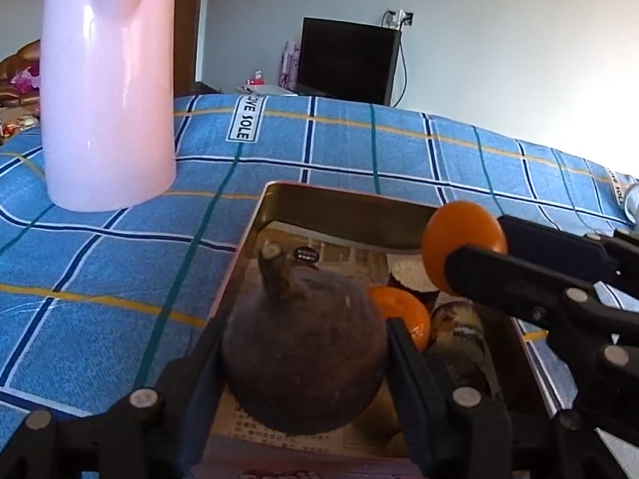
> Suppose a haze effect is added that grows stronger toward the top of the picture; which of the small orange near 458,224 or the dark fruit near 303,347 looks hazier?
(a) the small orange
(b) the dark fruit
a
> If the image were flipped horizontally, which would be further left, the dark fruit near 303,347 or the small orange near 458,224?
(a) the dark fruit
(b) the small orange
b
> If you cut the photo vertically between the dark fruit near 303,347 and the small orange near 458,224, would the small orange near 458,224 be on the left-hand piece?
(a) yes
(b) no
b
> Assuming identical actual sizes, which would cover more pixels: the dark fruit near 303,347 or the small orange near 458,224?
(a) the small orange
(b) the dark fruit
b
